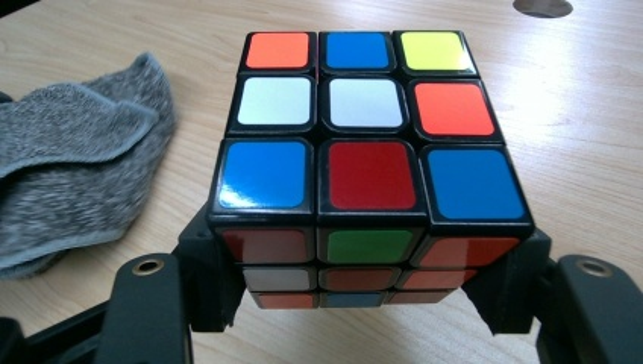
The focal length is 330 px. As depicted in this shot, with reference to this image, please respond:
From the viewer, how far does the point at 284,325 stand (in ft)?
0.49

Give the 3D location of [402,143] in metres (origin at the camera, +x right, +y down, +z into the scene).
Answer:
(0.017, -0.008, 0.068)

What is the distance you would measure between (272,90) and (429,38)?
0.144 ft

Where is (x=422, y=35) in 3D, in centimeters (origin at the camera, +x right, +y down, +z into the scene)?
(2.7, -3.8, 8.6)

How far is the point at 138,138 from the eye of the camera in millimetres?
220

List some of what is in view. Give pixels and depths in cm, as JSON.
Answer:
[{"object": "cube", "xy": [364, 129], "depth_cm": 6.9}]

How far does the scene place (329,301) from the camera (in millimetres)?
96

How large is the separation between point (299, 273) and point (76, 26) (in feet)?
1.43

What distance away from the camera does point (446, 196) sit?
0.06 meters

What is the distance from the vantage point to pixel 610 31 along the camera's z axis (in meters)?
0.27

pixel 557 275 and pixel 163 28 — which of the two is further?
pixel 163 28

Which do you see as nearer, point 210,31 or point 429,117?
point 429,117

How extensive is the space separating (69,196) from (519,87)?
0.991 feet

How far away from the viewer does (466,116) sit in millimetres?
72

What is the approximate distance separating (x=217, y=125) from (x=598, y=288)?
22.8 cm

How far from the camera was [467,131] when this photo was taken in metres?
0.07

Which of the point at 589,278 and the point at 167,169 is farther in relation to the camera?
the point at 167,169

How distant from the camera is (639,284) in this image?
147 millimetres
